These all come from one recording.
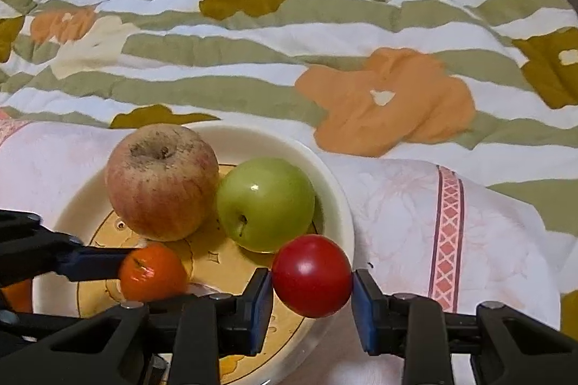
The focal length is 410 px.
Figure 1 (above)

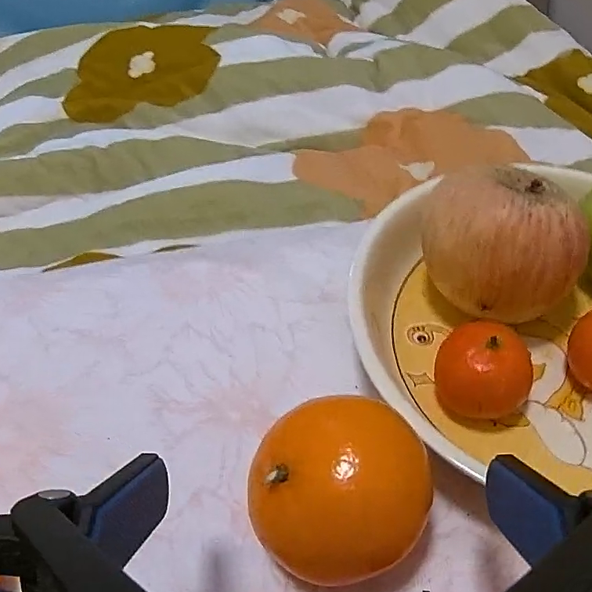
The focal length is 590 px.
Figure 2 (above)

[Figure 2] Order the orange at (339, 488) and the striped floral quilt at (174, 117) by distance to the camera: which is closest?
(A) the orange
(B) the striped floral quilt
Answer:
(A)
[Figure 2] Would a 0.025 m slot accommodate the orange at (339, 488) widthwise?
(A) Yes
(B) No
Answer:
(B)
